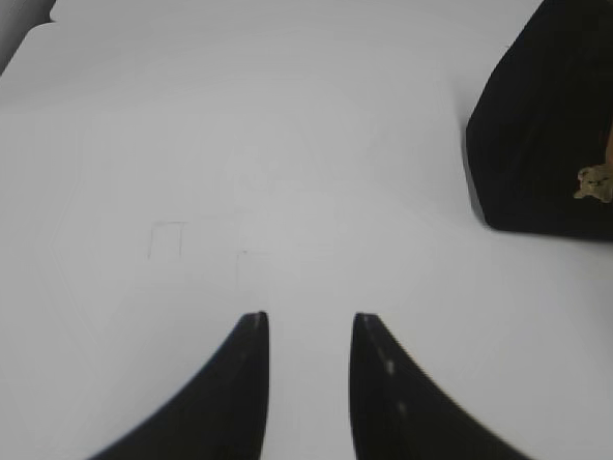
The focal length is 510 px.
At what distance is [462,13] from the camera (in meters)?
0.694

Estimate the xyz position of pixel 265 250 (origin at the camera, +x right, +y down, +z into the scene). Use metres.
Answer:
(-0.033, 0.016, 0.410)

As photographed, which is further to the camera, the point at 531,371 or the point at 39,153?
the point at 39,153

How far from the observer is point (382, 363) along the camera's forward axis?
0.093 meters

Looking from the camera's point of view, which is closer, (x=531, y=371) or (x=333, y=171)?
(x=531, y=371)

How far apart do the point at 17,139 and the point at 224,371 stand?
49.6cm

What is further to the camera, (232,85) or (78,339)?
(232,85)

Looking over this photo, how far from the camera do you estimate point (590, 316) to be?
0.376 meters

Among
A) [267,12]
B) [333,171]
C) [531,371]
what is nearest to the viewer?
[531,371]

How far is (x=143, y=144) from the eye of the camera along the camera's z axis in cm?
49.3

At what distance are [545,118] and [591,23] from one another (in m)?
0.066

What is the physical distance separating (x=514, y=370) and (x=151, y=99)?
16.92 inches

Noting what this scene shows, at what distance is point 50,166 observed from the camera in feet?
1.537

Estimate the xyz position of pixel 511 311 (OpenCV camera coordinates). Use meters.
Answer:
(0.150, 0.059, 0.377)

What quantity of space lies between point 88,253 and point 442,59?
1.496 feet

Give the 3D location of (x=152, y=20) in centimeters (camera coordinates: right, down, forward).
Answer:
(-20.1, -27.5, 66.1)

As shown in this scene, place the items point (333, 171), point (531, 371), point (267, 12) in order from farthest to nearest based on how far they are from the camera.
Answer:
point (267, 12) → point (333, 171) → point (531, 371)

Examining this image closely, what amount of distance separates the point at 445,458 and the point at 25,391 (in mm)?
337

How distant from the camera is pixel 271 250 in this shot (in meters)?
0.410

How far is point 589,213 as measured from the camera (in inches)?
16.00

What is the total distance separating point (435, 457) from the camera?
6.7cm

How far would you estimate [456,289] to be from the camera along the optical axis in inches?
15.30

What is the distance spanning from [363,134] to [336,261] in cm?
16.9
